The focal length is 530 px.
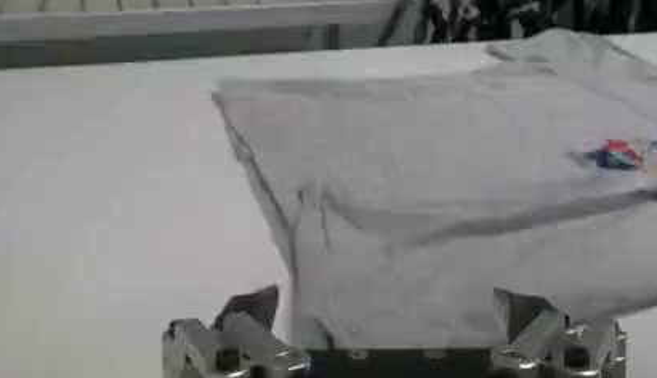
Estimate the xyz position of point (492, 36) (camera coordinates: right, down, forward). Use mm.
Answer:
(372, -346, 1166)

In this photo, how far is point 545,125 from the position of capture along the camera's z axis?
491 mm

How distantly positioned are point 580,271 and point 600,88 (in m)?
0.325

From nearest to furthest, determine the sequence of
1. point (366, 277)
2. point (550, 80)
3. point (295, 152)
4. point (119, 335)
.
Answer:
point (119, 335)
point (366, 277)
point (295, 152)
point (550, 80)

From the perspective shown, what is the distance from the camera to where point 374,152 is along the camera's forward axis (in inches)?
17.11

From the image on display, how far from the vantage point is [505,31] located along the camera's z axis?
128.9cm

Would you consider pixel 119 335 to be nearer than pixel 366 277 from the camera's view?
Yes

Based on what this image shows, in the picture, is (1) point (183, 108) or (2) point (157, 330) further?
(1) point (183, 108)

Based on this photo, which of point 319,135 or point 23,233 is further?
point 319,135

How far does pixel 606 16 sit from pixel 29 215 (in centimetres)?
150.9

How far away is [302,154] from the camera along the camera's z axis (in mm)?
426

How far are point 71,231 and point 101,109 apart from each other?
0.166m

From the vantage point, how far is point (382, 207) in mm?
374

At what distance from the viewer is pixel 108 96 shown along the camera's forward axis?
491mm

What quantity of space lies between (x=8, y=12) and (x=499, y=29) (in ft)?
3.389

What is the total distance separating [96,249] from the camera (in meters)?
0.328

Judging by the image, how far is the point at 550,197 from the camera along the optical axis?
0.389 meters

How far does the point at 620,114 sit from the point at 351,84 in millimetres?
276

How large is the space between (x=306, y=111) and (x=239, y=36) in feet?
2.862

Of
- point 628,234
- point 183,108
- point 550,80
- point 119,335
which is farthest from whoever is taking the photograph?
point 550,80

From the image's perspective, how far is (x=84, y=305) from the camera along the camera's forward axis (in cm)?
29.3

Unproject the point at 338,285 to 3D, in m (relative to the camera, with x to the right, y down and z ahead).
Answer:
(0.007, 0.056, 0.312)

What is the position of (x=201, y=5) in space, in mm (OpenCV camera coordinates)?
(-222, -321, 925)
